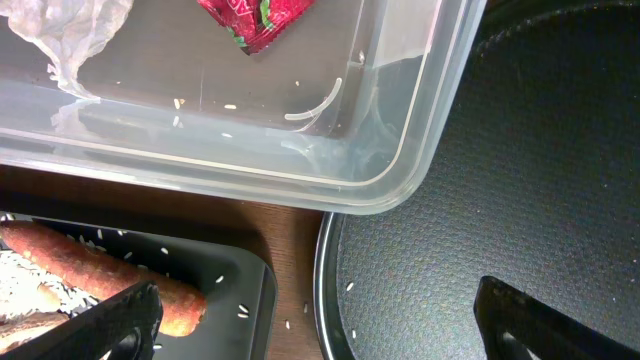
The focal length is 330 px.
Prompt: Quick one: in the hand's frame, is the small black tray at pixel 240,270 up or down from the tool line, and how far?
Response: Down by 72 mm.

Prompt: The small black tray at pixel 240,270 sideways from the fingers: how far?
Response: Left by 51 mm.

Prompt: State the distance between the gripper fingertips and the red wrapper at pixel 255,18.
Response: 140 mm.

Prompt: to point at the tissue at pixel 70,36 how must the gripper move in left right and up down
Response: Left by 124 mm and up by 66 mm.

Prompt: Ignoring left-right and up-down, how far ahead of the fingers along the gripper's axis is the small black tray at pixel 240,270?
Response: 92 mm.

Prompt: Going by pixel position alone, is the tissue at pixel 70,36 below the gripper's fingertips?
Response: No.

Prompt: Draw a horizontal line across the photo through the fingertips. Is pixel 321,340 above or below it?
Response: Below.

